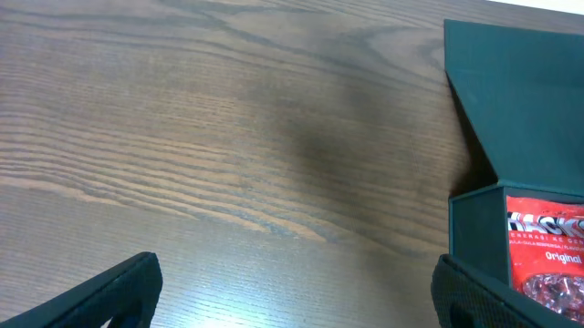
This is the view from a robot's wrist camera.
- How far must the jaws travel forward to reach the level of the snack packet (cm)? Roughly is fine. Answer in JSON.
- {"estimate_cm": 15}
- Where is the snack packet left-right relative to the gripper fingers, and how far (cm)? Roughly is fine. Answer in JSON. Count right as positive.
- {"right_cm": 23}
